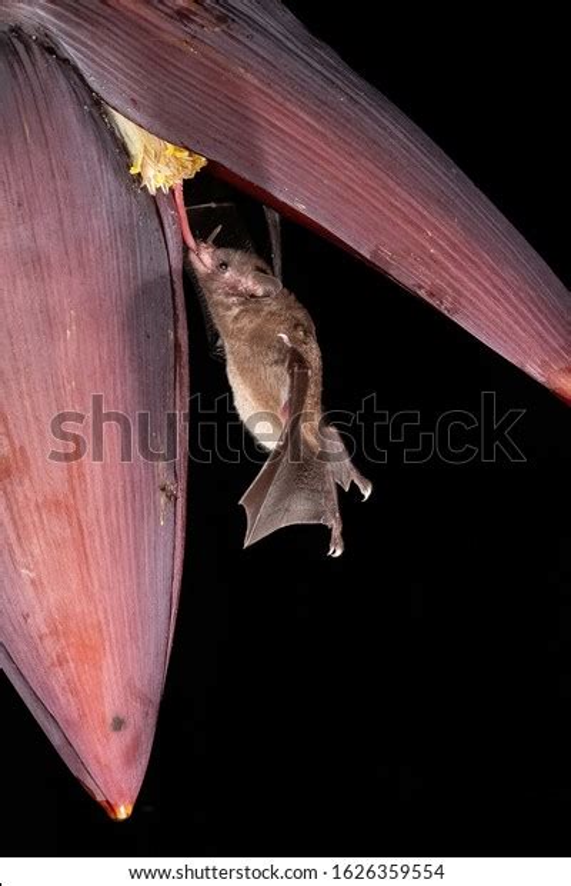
Comparing how far the spot at (99, 476) and the bat at (277, 393) are from the camera, the nearer is the spot at (99, 476).
distance from the bat at (277, 393) to the spot at (72, 183) is roughly 10.1cm
distance from the spot at (142, 220) to the spot at (120, 699) is roughly 9.9cm
From the viewpoint of this photo, the spot at (120, 699) is 39.8cm away.
